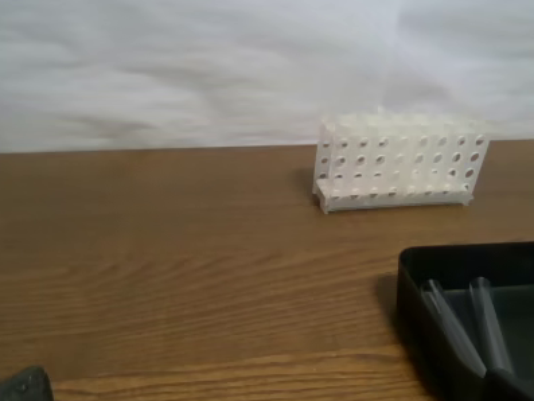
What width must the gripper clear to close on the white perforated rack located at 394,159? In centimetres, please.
9.9 cm
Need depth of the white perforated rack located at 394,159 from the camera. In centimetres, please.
46.1 cm
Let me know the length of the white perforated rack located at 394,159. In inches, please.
7.4 in
